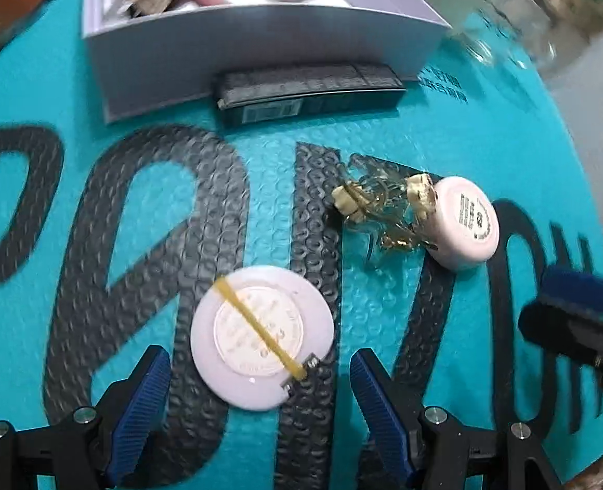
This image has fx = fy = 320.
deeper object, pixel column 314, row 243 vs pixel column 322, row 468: pixel column 314, row 243
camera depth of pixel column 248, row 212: 14.2 centimeters
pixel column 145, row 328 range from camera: 11.3 centimeters
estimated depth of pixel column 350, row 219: 14.0 centimeters
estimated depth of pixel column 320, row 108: 16.8 centimeters
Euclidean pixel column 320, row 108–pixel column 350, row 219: 7.1 centimeters
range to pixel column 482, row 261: 14.8 centimeters
